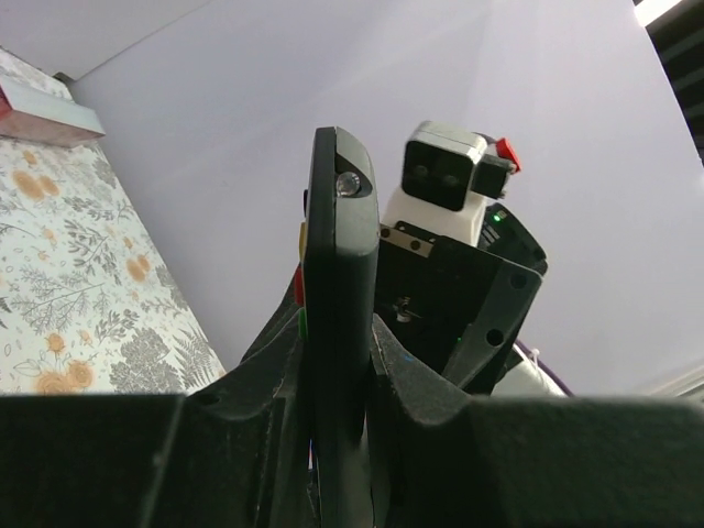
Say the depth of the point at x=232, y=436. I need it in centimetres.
4.4 cm
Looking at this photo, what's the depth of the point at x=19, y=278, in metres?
0.414 m
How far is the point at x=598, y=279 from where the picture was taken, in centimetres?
79.4 cm
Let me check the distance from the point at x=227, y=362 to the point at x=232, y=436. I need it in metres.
0.812 m
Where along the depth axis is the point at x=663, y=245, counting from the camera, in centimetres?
78.8 cm
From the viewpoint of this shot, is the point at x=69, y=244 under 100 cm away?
Yes
